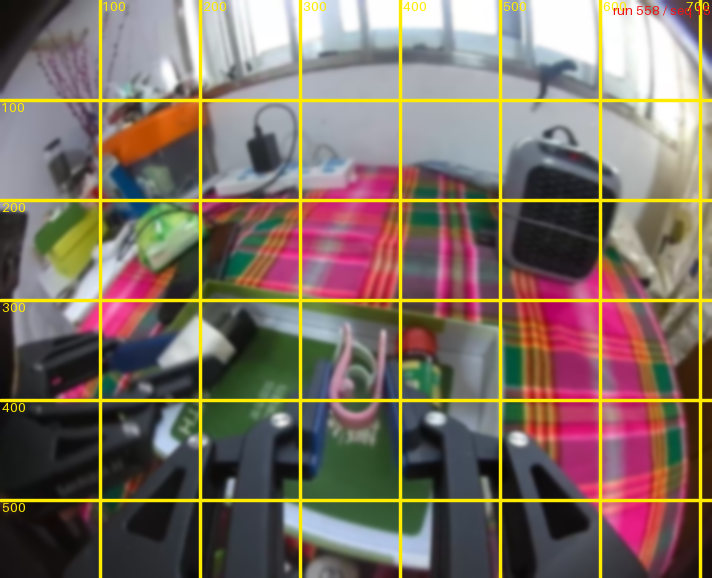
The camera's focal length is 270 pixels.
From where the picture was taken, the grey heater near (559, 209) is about 0.171 metres away.
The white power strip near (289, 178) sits 0.391 metres from the camera.
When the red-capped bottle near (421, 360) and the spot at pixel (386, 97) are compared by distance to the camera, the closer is the red-capped bottle near (421, 360).
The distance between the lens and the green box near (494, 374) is 0.145 metres.
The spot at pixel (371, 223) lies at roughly 0.311 metres from the camera.
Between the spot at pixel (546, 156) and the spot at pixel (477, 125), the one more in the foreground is the spot at pixel (546, 156).
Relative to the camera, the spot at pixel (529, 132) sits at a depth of 0.319 metres.
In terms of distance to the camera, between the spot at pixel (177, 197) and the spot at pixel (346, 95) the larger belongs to the spot at pixel (177, 197).
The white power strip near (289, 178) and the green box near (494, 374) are 0.386 metres apart.
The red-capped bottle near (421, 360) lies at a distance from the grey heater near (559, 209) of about 0.171 metres.
